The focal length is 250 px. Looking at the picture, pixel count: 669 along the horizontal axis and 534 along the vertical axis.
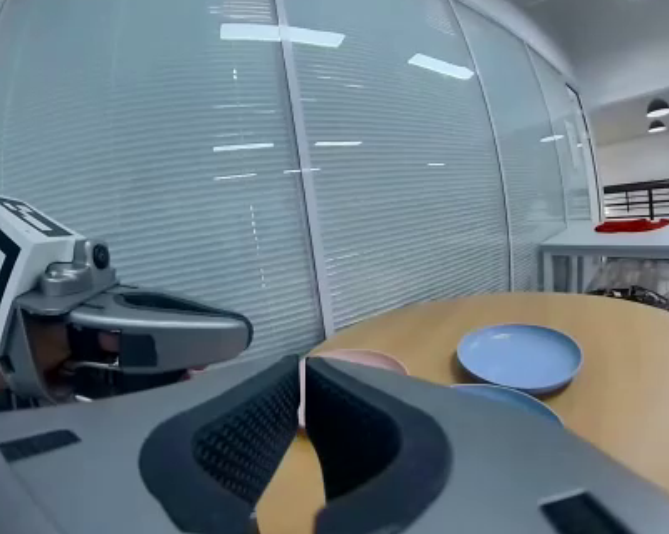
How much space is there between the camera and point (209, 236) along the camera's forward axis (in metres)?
0.659

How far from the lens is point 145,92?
51.6cm

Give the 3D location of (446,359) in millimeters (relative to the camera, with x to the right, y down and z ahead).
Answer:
(228, 190, 497)

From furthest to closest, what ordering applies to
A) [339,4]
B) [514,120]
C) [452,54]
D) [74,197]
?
1. [514,120]
2. [452,54]
3. [339,4]
4. [74,197]

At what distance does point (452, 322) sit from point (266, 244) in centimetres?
56.2

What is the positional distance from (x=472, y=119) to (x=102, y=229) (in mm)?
1606

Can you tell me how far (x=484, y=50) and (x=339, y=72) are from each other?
119.4 cm

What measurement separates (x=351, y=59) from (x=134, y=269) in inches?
41.29

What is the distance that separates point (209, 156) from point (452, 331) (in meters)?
0.809

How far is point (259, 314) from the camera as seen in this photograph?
73.7 centimetres

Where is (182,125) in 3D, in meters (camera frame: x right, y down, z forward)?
(-0.437, -0.405, 0.581)

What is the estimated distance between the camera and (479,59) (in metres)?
1.122

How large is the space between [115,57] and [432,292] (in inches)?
57.32

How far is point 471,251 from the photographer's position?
1141mm

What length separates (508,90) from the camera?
1256 millimetres

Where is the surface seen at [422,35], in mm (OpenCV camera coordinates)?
(478, -1105, 925)

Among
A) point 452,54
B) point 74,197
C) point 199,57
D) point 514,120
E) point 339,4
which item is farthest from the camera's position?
point 514,120

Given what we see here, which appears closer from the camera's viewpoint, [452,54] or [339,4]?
[339,4]

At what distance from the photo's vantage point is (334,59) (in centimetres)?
75.1

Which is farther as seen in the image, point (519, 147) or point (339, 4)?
point (519, 147)

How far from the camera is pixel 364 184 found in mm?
853

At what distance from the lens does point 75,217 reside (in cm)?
48.3

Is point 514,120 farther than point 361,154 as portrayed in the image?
Yes
